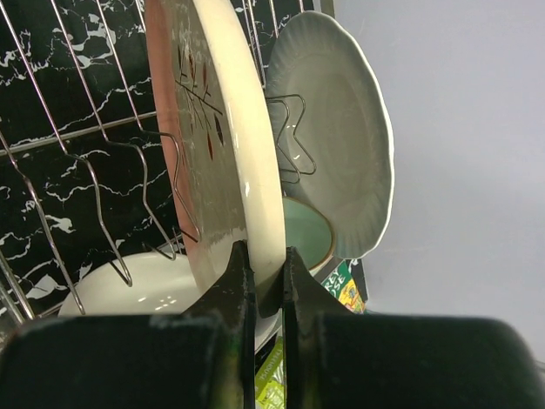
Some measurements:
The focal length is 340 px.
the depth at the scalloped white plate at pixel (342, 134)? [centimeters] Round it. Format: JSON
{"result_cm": 29}
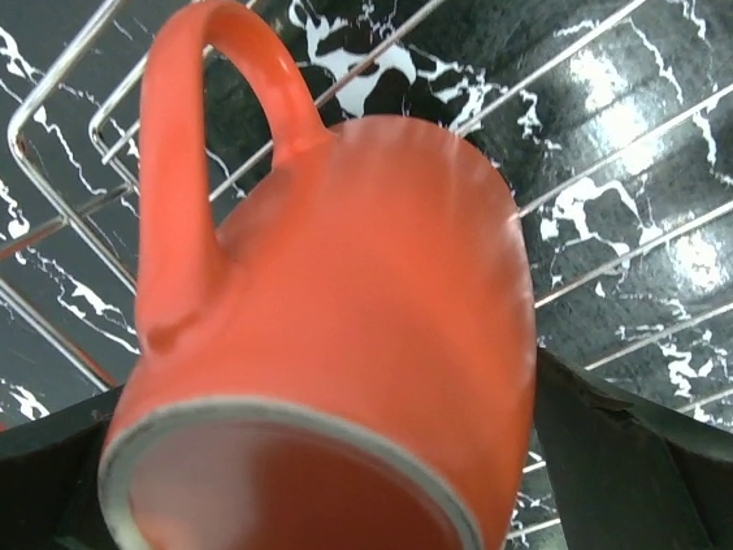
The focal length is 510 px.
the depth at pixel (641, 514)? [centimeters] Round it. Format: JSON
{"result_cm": 8}
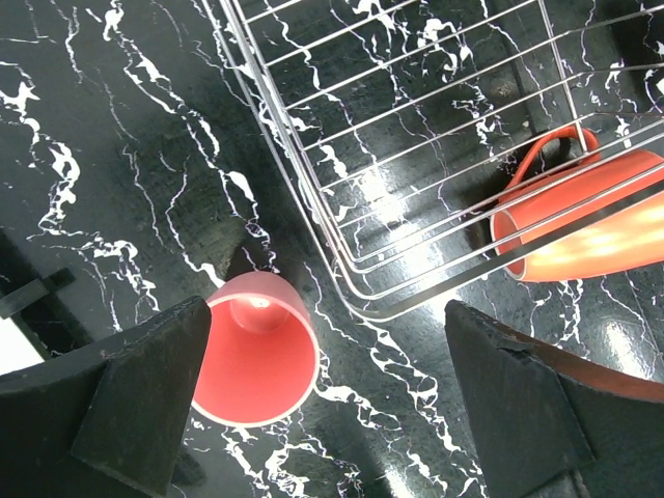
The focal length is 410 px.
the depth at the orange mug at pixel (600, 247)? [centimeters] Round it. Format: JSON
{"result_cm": 26}
